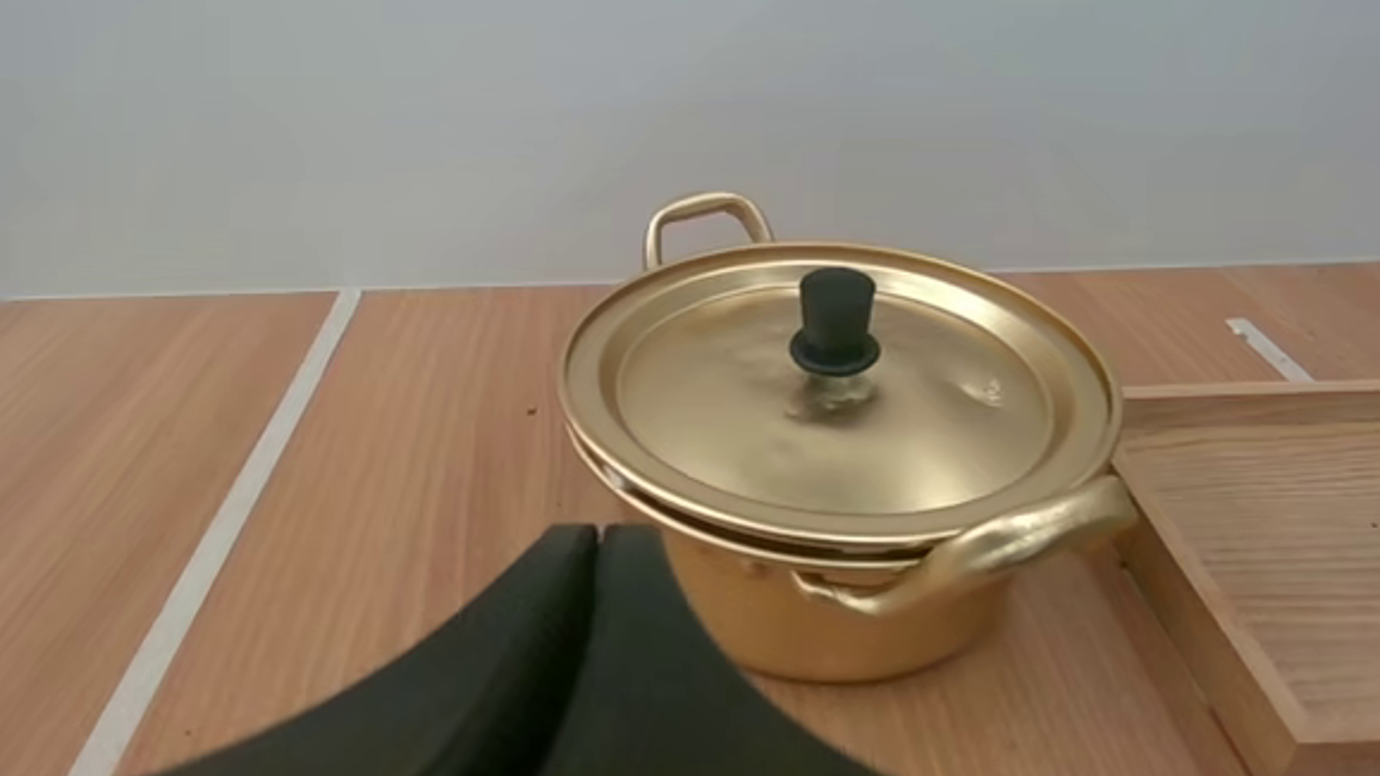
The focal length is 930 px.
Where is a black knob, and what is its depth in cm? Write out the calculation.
Pixel: (834, 345)
Opposite edges: (835, 268), (835, 376)
Apparent span = 376 - 268 = 108 px
True span ≈ 3.2 cm
Depth = focal length · true span / apparent span = 930 · 3.2 / 108 = 27.6 cm
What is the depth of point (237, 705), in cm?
26.9
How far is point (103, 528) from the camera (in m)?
0.333
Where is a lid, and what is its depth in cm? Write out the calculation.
Pixel: (848, 397)
Opposite edges: (563, 362), (1115, 431)
Apparent span = √((1115 - 563)² + (431 - 362)²) = 556 px
True span ≈ 16.4 cm
Depth = focal length · true span / apparent span = 930 · 16.4 / 556 = 27.4 cm
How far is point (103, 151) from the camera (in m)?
0.447
